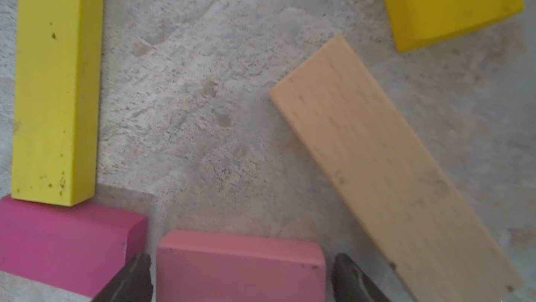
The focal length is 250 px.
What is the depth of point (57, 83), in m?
0.102
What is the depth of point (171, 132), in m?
0.109
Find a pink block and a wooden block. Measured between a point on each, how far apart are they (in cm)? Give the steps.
Pink block: pixel (233, 282), depth ≈ 8.7 cm
Wooden block: pixel (414, 215), depth ≈ 8.2 cm
Gap in the image plane ≈ 6.3 cm
Depth gap = 8.7 - 8.2 = 0.5 cm
Total distance = √(gap in the image plane² + depth gap²) = √(6.3² + 0.5²) = 6.3 cm
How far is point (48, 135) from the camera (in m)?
0.103
